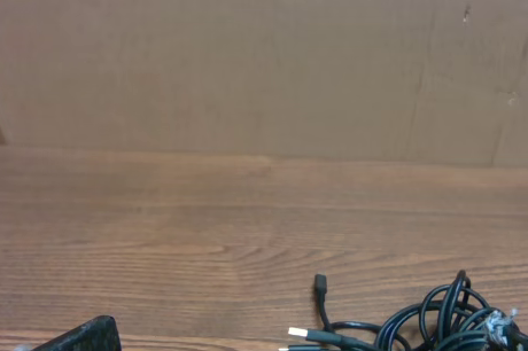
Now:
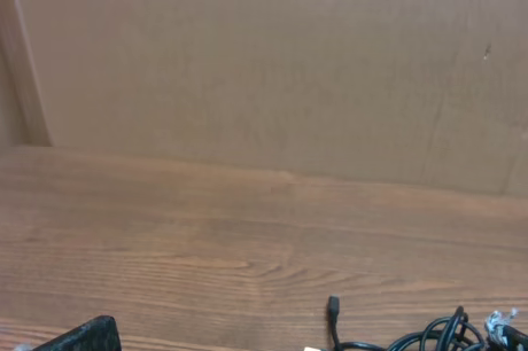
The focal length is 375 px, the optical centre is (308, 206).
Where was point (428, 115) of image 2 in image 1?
[409, 85]
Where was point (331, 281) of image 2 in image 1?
[316, 260]
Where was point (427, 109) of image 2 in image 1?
[408, 79]
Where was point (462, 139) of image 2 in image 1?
[445, 109]
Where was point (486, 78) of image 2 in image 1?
[467, 42]
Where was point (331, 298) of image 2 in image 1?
[317, 277]
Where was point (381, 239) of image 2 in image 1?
[369, 215]
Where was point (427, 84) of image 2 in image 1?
[406, 52]
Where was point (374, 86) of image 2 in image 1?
[351, 57]
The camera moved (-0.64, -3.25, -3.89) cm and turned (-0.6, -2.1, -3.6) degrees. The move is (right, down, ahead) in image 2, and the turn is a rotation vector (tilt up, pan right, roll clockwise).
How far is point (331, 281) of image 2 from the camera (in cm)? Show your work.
In image 1: (316, 260)
Lens distortion: small
Without the rotation = (316, 260) rotated by (0.6, 2.1, 3.6) degrees = (326, 257)
Disparity in y = 257 - 281 = -24 px
Pixels from centre = 257 - 206 = 51 px
Depth = (focal length · move down - pixels from centre · move ahead) / disparity = (375 · (-3.25) - 51 · (-3.89)) / (-24) = (-1218.75 - (-198.39)) / (-24) = -1020.36 / (-24) = 42.5 cm
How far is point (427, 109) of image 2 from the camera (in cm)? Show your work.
In image 1: (408, 79)
Lens distortion: small
Without the rotation = (408, 79) rotated by (0.6, 2.1, 3.6) degrees = (431, 80)
Disparity in y = 80 - 109 = -29 px
Pixels from centre = 80 - 206 = -126 px
Depth = (focal length · move down - pixels from centre · move ahead) / disparity = (375 · (-3.25) - (-126) · (-3.89)) / (-29) = (-1218.75 - 490.14) / (-29) = -1708.89 / (-29) = 58.9 cm
